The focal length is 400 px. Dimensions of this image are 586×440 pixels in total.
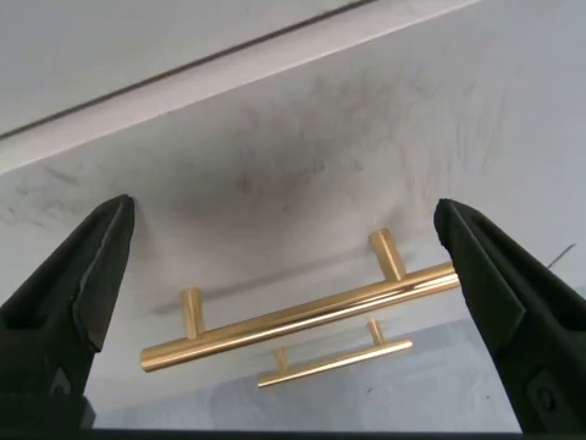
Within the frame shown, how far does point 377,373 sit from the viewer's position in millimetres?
548

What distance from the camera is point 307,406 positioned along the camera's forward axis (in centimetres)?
54.7

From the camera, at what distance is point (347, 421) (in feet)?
1.74

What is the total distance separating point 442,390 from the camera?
0.53 meters

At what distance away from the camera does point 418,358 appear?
1.787ft

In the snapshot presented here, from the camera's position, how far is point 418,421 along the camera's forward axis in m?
0.52

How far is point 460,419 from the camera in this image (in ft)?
1.67

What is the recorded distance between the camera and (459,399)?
51.9 centimetres
